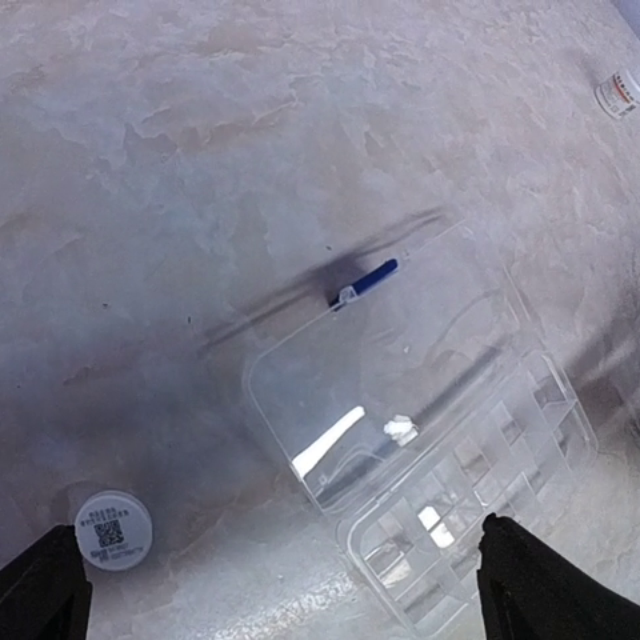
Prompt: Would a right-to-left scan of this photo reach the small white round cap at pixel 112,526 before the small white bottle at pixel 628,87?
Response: no

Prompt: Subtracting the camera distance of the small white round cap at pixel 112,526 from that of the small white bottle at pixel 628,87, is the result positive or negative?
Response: positive

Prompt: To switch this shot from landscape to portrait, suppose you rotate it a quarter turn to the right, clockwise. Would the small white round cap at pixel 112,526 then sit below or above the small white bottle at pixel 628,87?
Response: above

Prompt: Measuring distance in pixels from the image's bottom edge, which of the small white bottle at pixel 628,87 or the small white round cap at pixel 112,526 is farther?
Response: the small white bottle

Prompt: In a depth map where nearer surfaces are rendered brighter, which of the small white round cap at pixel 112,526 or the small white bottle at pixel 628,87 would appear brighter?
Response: the small white round cap

